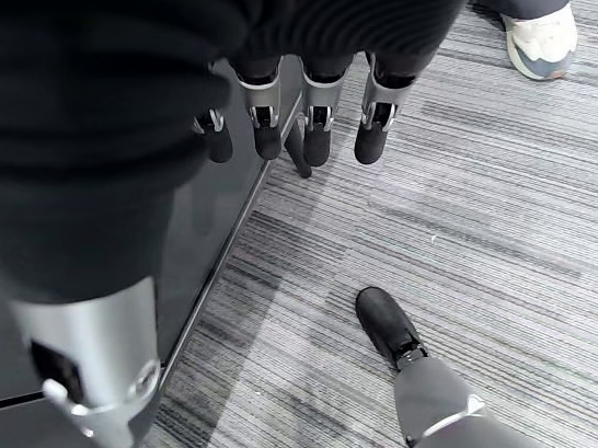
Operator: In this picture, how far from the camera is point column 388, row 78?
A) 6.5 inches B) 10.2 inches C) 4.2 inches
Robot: C
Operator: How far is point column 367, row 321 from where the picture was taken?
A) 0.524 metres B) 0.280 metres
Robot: A
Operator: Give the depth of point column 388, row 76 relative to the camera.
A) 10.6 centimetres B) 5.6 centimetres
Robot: A
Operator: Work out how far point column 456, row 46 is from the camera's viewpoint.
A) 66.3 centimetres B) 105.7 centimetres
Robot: A
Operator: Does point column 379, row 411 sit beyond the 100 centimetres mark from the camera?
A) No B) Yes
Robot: A
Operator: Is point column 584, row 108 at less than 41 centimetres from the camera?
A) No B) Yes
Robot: A
